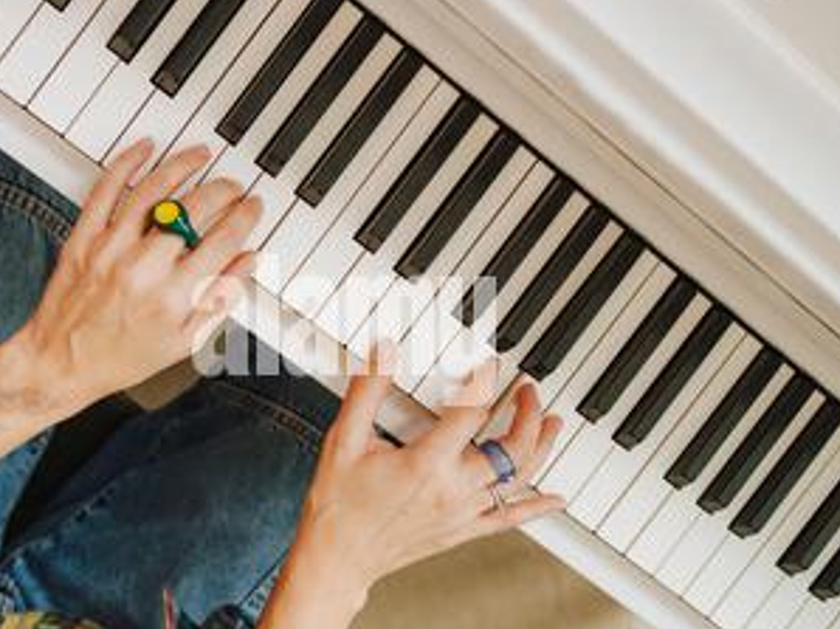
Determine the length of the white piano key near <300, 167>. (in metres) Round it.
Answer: Estimated 0.15 meters.
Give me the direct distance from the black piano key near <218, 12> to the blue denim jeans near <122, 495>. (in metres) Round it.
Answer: roughly 0.34 meters
